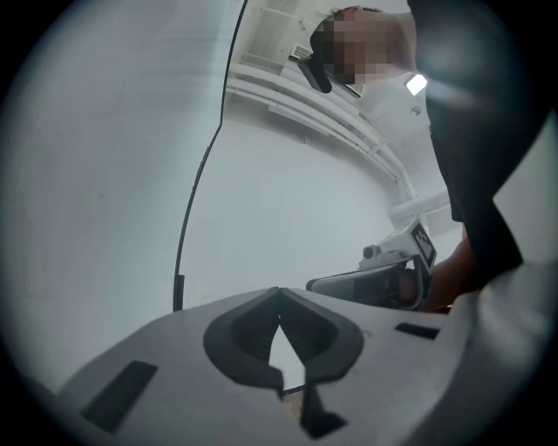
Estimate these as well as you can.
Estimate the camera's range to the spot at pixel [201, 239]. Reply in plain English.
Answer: Around 0.827 m.
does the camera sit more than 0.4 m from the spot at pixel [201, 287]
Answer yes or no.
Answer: yes
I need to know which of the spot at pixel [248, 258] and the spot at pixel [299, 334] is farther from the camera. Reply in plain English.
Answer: The more distant is the spot at pixel [248, 258].
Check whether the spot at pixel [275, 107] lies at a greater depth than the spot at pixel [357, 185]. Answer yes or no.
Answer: no
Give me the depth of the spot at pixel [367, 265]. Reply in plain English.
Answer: Somewhere near 0.172 m.
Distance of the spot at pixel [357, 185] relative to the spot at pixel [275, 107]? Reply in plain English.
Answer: roughly 1.607 m
